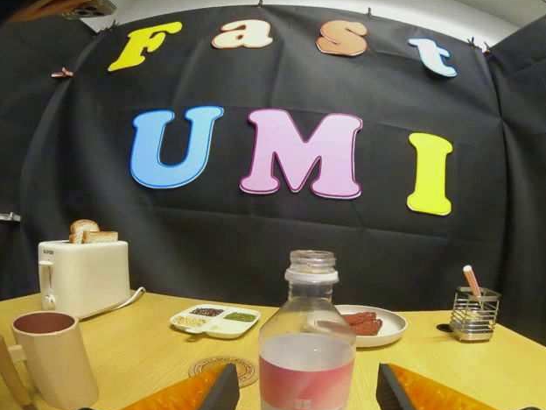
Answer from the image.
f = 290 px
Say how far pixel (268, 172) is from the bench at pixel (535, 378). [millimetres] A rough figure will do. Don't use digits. eight hundred nineteen millimetres
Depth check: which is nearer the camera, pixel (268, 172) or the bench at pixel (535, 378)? the bench at pixel (535, 378)
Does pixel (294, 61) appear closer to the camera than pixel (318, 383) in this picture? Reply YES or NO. NO
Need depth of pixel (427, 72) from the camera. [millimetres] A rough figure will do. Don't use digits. eight hundred fifty-eight millimetres
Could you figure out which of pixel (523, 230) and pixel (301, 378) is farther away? pixel (523, 230)
